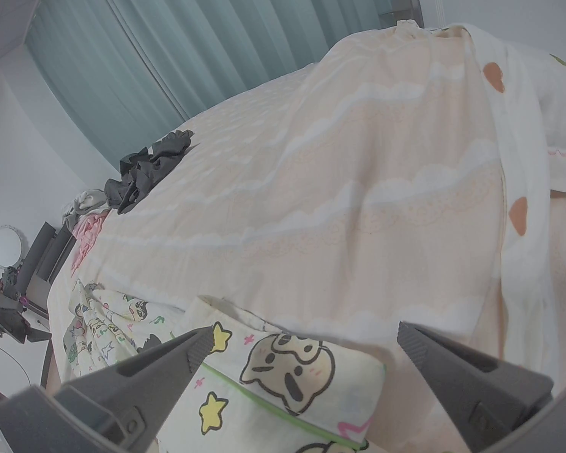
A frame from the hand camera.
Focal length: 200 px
Q1. From the camera, how far is point column 387, row 59 in m? Round it. Reply in plain English.
A1. Looking through the camera, point column 387, row 59 is about 0.13 m away.

Q2. depth check: point column 481, row 243 beyond point column 376, row 150?
A2. nope

Q3. What's the camera's distance to point column 251, row 213 in m? Round it. Reply in plain English.
A3. Point column 251, row 213 sits 0.19 m from the camera.

Q4. Say the depth of point column 374, row 324. Report lengths in m. Round it. Reply in plain English.
A4. Point column 374, row 324 appears at a camera distance of 0.09 m.

Q5. Estimate the camera's range to point column 410, row 113. Report lengths in m. Round it. Reply in plain English.
A5. The distance between the lens and point column 410, row 113 is 0.10 m.

Q6. How far is point column 187, row 290 to point column 410, row 113 in m? Round it. Reply in plain English.
A6. Measured point to point, point column 187, row 290 and point column 410, row 113 are 0.24 m apart.

Q7. At what distance from the camera does point column 187, row 290 appear in m? Round it. Reply in plain English.
A7. From where the picture was taken, point column 187, row 290 is about 0.18 m away.

Q8. How far is point column 251, row 213 located from point column 376, row 150 in m? Round it. Reply in plain English.
A8. In the real scene, point column 251, row 213 and point column 376, row 150 are separated by 0.13 m, point to point.

